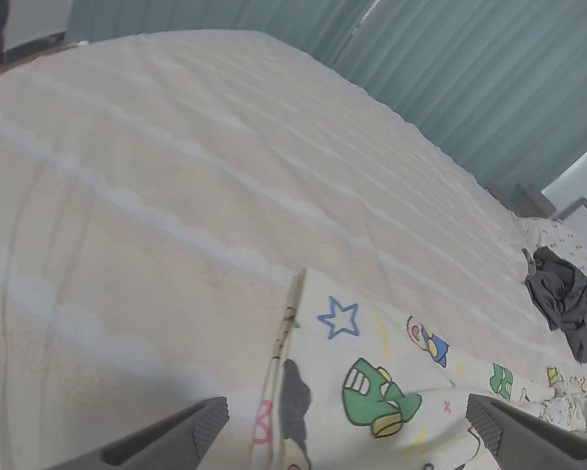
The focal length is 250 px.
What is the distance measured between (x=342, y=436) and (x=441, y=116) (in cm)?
159.1

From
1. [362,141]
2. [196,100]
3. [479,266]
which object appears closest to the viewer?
[196,100]

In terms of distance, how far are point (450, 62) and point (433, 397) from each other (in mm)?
1534

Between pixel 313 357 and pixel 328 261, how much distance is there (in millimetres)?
85

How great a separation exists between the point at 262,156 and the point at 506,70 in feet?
5.184

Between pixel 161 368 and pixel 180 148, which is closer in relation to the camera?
pixel 161 368

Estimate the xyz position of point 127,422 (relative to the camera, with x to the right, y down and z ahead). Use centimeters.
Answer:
(-6.9, 6.8, 7.6)

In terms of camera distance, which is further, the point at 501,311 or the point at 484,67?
the point at 484,67

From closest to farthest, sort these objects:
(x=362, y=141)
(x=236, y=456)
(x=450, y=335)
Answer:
(x=236, y=456), (x=450, y=335), (x=362, y=141)

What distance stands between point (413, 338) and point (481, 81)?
157.6 centimetres

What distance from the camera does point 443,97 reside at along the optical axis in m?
1.168

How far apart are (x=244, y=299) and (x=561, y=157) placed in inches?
87.09

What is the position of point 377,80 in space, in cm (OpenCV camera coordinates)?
(40.1, -81.8, 120.0)

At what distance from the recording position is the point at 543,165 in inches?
48.99

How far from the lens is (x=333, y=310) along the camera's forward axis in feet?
0.446

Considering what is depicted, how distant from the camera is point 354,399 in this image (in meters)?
0.106

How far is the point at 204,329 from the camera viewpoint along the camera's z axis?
0.384 feet

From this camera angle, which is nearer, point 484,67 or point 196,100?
point 196,100

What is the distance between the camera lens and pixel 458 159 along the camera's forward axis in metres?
1.371

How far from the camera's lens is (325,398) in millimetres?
104

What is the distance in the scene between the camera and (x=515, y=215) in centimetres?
117.3

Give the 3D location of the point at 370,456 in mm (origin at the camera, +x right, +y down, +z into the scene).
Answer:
(31, 101, 86)

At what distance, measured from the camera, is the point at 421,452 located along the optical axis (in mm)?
85
